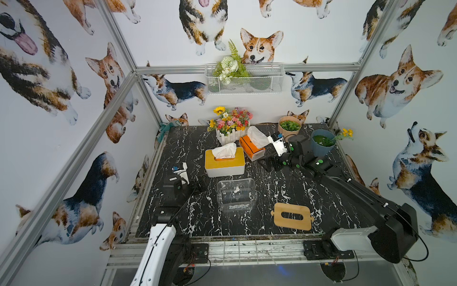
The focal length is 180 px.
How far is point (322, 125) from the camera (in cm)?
124.8
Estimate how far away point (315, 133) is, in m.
1.069
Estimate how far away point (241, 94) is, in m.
0.934
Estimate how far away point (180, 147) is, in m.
1.131
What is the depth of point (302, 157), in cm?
59.4
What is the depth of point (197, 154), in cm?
109.2
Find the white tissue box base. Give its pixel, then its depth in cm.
(224, 171), 96.4 cm
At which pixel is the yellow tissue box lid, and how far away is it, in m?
(239, 159), 0.961 m
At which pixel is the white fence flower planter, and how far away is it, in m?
(229, 126), 1.035 m
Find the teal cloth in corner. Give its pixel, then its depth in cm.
(164, 126), 120.9 cm
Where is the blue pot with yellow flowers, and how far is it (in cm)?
(322, 141), 105.1 cm
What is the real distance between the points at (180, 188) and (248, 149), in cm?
50.1
